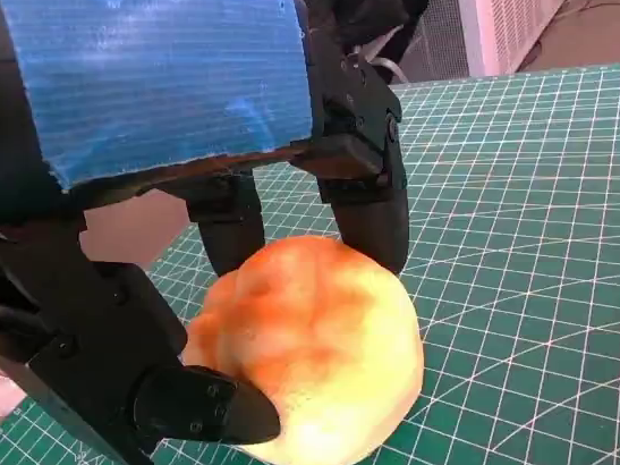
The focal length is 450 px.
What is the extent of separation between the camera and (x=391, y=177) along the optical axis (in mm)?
124

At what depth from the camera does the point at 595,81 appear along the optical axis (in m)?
0.245

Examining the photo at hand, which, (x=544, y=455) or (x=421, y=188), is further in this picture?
(x=421, y=188)

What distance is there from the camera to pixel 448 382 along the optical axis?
0.474 feet

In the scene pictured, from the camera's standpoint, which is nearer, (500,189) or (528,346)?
(528,346)

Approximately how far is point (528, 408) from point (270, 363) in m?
0.077

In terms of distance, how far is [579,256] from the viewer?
16.4 cm

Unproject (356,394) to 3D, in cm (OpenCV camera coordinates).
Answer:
(1.3, 4.4, 12.2)

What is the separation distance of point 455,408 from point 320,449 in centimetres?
4.6

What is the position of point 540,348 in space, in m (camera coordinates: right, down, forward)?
(0.074, 0.037, 0.143)

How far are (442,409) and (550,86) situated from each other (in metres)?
0.207

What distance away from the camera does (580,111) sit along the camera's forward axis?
22.9 centimetres

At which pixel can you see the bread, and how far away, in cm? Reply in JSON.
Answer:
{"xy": [310, 351], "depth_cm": 12.4}

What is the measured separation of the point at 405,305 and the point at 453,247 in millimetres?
61

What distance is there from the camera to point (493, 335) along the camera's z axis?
0.152 meters

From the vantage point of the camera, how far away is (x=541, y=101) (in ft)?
0.815

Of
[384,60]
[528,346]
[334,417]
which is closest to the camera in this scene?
[334,417]

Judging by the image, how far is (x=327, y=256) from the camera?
0.451 feet
